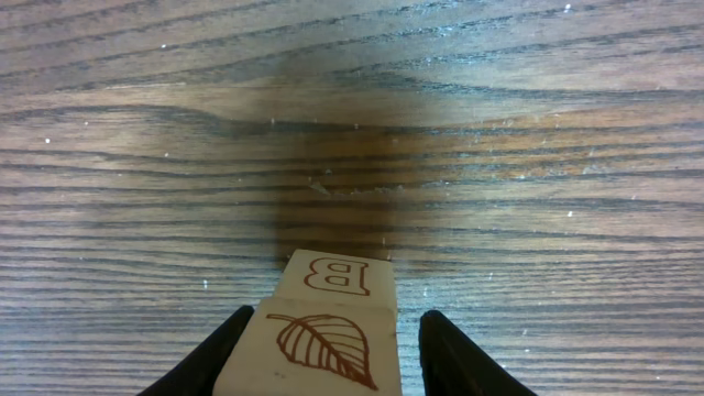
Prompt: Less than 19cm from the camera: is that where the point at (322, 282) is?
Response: Yes

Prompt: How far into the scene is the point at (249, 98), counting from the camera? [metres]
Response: Around 0.102m.

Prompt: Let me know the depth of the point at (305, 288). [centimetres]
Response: Somewhere near 9.0cm.

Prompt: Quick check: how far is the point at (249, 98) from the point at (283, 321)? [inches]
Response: Roughly 2.5in.

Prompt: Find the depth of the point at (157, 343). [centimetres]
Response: About 12.4cm from the camera.

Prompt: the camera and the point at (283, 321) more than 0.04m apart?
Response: Yes

